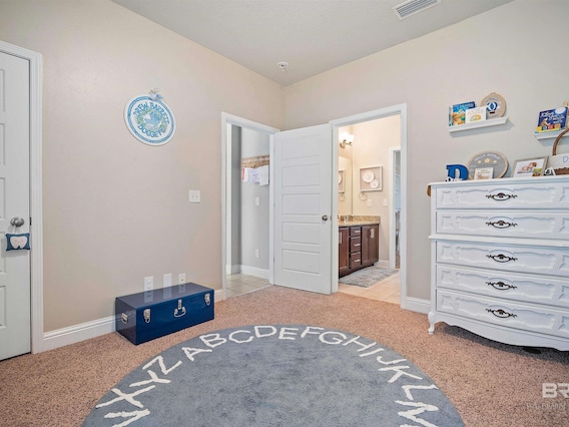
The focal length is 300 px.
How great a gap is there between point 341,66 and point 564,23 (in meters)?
1.97

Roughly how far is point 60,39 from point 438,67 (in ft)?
10.4

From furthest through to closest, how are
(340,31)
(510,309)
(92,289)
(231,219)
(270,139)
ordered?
1. (231,219)
2. (270,139)
3. (340,31)
4. (92,289)
5. (510,309)

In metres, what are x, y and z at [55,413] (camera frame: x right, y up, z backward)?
(-1.12, -0.98, -1.50)

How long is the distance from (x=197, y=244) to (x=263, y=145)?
2014mm

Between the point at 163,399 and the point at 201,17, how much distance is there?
9.56 ft

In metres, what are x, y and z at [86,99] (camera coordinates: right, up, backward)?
(-1.54, 0.88, -2.37)

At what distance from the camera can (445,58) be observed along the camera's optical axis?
282cm

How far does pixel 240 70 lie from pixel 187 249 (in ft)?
7.03

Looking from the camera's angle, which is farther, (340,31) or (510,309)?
(340,31)

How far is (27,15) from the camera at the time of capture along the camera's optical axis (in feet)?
6.87

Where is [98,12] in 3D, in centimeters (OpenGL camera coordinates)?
(-147, 159, -242)

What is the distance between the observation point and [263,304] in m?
3.22

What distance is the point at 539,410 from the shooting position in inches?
58.3

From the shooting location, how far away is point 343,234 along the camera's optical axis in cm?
444

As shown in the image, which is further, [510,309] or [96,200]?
[96,200]

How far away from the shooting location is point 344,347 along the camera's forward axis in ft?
7.19

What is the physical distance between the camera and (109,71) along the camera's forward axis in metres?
2.49

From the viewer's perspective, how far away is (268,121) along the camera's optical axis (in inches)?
155

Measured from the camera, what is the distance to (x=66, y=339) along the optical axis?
7.44 feet

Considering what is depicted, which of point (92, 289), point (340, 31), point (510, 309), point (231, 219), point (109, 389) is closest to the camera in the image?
point (109, 389)

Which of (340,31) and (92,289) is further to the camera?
(340,31)

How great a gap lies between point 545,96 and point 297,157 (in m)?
2.41
